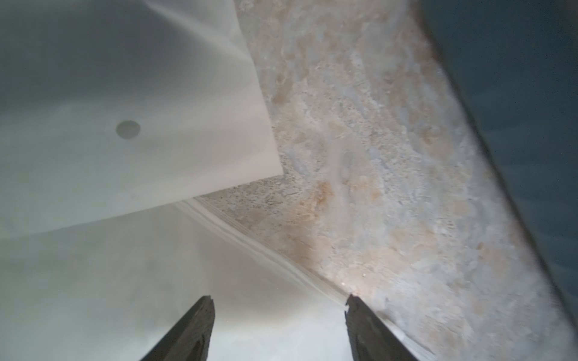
Compared with the jaws, is the frosted bag at (x=125, y=281) on the left or the right? -> Left, no doubt.
Estimate depth: the frosted bag at (x=125, y=281). -> About 10.3 centimetres.
In the end effector frame, what up/down move lines me up with the frosted bag at (x=125, y=281)? -> Move 0.2 centimetres up.
